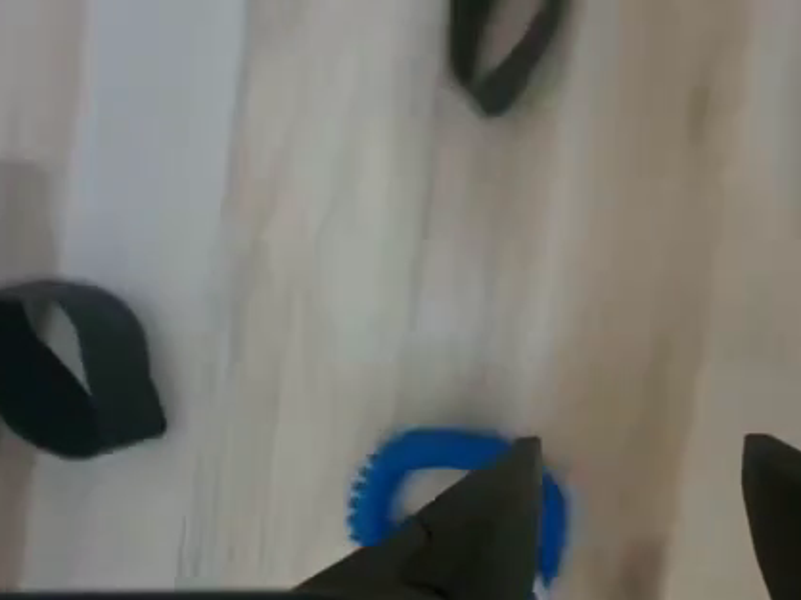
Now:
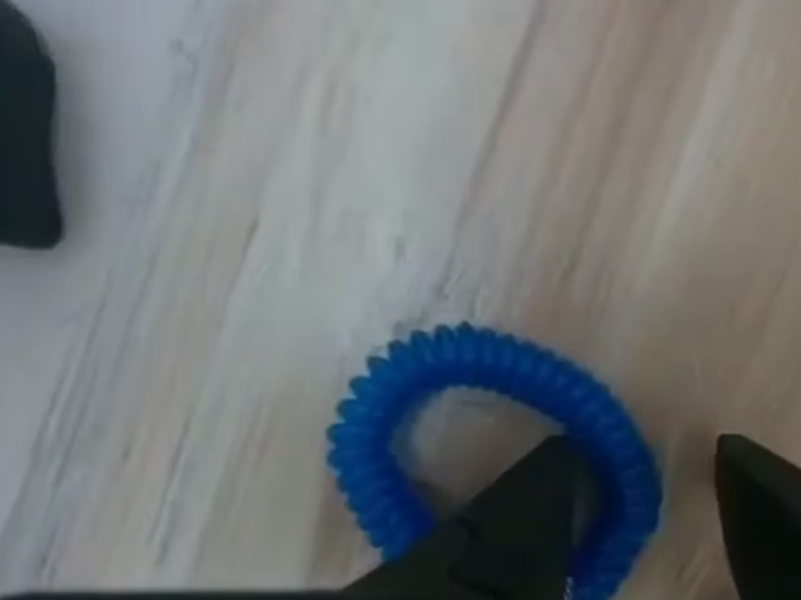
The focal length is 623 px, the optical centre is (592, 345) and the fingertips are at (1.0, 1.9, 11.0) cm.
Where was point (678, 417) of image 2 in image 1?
[573, 464]
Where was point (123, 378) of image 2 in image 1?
[220, 506]
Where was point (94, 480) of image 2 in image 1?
[215, 576]
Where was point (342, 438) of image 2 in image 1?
[357, 520]
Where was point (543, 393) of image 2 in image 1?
[477, 461]
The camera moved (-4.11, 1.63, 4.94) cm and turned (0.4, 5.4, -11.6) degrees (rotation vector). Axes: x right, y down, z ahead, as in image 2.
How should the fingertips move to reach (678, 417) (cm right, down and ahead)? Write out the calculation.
In image 1: (573, 464)
Lens distortion: small
Corrected for the turn = (573, 464) rotated by (-0.4, -5.4, 11.6) degrees = (490, 457)
Parallax in x = 490 - 678 = -188 px
Pixels from centre = 490 - 592 = -102 px
Depth = (focal length * move right - pixels from centre * move ahead) / parallax = (623 * (-4.11) - (-102) * 4.94) / (-188) = (-2560.53 - (-503.88)) / (-188) = -2056.65 / (-188) = 10.9 cm
Right of the camera = (x - centre x) * depth / focal length = (678 - 592) * 10.9 / 623 = 1.5 cm
Down from the camera = (y - centre y) * depth / focal length = (417 - 345) * 10.9 / 623 = 1.3 cm
From the fingertips = (right, down, depth) - fingertips = (1.5, 1.3, 10.9) - (1.0, 1.9, 11.0) = (0.5, -0.6, -0.1) cm
Between the fingers? yes
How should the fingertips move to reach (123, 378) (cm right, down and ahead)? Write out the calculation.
In image 1: (220, 506)
Lens distortion: small
Corrected for the turn = (220, 506) rotated by (-0.4, -5.4, 11.6) degrees = (107, 432)
Parallax in y = 432 - 378 = 54 px
Pixels from centre = 432 - 345 = 87 px
Depth = (focal length * move down - pixels from centre * move ahead) / parallax = (623 * 1.63 - 87 * 4.94) / 54 = (1015.49 - 429.78) / 54 = 585.71 / 54 = 10.8 cm
Right of the camera = (x - centre x) * depth / focal length = (123 - 592) * 10.8 / 623 = -8.1 cm
Down from the camera = (y - centre y) * depth / focal length = (378 - 345) * 10.8 / 623 = 0.6 cm
From the fingertips = (right, down, depth) - fingertips = (-8.1, 0.6, 10.8) - (1.0, 1.9, 11.0) = (-9.1, -1.3, -0.2) cm
Between the fingers? no
